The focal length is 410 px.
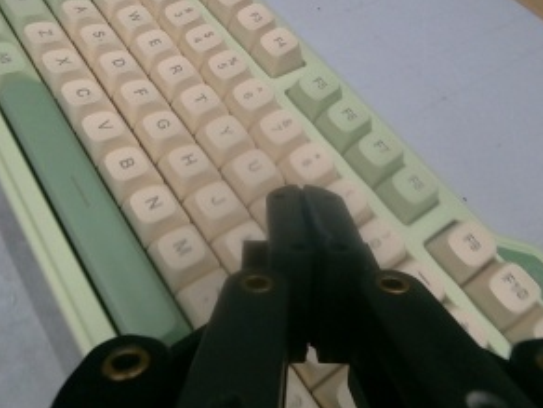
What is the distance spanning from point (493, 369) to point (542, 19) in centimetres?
39.4

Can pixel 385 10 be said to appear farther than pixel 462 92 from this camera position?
Yes

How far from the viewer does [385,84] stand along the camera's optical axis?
0.238m

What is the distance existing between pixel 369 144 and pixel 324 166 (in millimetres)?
21

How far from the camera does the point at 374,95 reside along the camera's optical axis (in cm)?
23.1

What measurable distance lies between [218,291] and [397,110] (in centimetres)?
15.8

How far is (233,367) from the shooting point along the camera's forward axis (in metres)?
0.055

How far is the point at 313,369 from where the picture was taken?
0.328ft

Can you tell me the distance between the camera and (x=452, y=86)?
0.819 ft

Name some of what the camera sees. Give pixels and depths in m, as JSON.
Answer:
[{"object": "green space bar", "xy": [73, 204], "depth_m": 0.130}]

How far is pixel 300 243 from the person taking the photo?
84 mm

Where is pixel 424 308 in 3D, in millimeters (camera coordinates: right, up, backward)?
(25, -17, -67)

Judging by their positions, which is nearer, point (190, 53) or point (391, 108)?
point (190, 53)

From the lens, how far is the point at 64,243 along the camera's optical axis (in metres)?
0.130

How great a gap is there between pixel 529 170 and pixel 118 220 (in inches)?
8.44

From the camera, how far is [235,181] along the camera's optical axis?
0.147 m

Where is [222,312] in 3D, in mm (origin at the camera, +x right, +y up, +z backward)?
(-8, -18, -66)

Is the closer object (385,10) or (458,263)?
(458,263)
